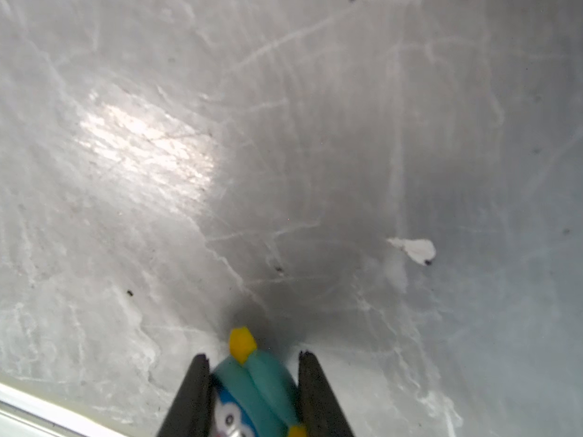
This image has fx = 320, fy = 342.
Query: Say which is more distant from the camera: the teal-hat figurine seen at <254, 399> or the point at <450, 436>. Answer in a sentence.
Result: That's the point at <450, 436>.
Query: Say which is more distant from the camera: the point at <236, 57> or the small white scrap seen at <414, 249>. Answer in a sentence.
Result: That's the small white scrap seen at <414, 249>.
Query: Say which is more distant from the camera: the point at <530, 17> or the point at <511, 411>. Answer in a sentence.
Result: That's the point at <511, 411>.
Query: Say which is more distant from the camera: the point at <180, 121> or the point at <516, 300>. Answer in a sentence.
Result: That's the point at <516, 300>.
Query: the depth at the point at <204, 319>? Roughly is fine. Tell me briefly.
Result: Roughly 11 cm from the viewpoint.
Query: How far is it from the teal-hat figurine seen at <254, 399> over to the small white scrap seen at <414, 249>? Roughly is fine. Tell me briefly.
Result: Roughly 6 cm.
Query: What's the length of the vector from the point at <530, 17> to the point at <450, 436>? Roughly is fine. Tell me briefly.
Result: Somewhere around 13 cm.
